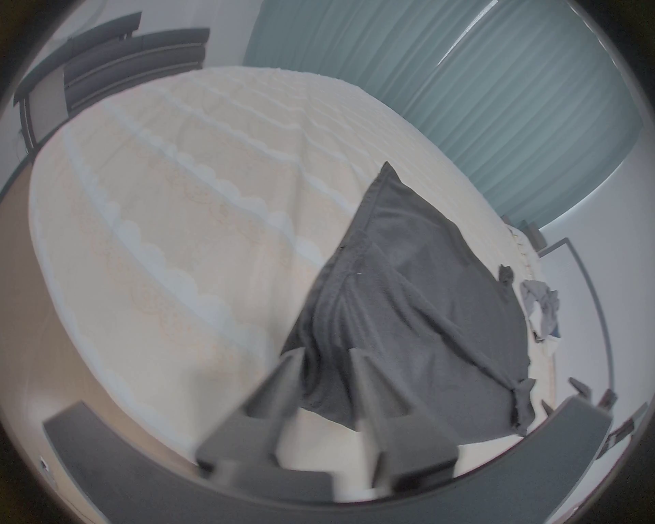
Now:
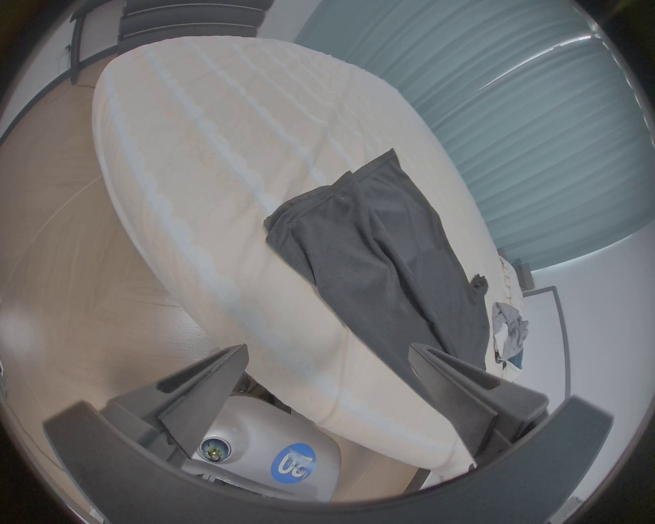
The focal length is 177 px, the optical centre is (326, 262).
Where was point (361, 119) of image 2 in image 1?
[336, 134]
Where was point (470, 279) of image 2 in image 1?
[497, 277]
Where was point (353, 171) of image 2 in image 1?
[352, 216]
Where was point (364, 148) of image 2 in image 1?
[353, 174]
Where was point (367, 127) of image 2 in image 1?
[346, 140]
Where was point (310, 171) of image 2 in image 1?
[294, 249]
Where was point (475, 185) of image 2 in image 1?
[462, 160]
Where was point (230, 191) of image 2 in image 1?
[188, 343]
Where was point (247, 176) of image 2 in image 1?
[203, 306]
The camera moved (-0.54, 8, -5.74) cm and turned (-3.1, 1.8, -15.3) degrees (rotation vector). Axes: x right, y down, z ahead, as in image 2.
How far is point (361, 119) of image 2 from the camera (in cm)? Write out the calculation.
Same point in image 1: (336, 134)
Lens distortion: too large to triangulate
Depth ≈ 31.3 cm
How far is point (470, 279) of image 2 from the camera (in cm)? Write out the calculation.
Same point in image 1: (497, 277)
Lens distortion: too large to triangulate
Depth ≈ 41.7 cm
